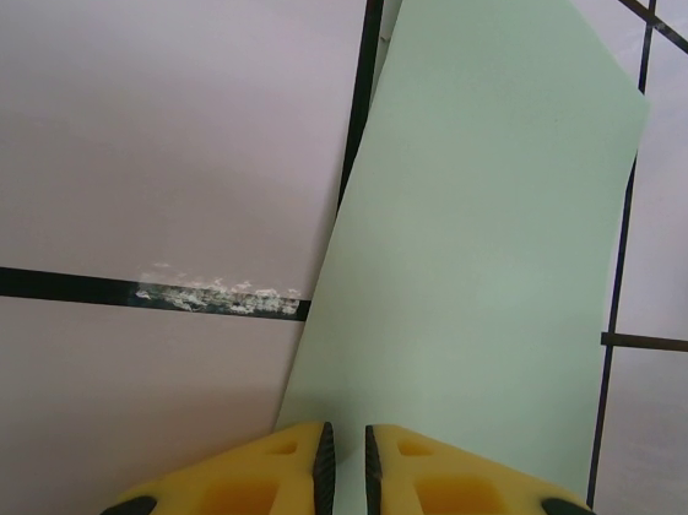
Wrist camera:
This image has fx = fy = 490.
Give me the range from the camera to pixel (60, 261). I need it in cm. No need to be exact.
Around 7 cm
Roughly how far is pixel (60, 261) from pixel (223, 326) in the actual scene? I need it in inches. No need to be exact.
Around 1 in
